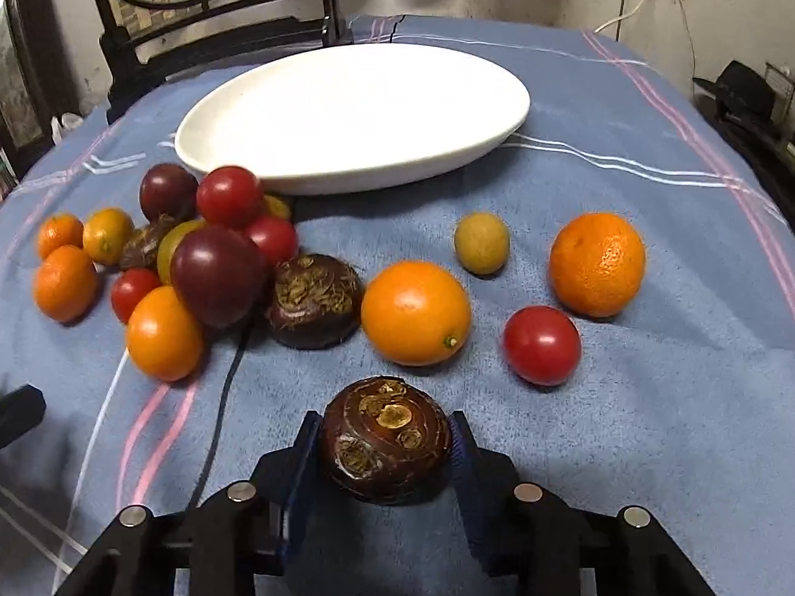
closer one (the white oval plate at (353, 93), the tomato at (542, 344)) = tomato
the small green fruit at (481, 243) aperture needed (centimetres) = 2.5
the small green fruit at (481, 243) to the blue cloth at (659, 399) dist (centimetres) = 10.1
depth reading for the blue cloth at (659, 399) (centimetres) = 12.1
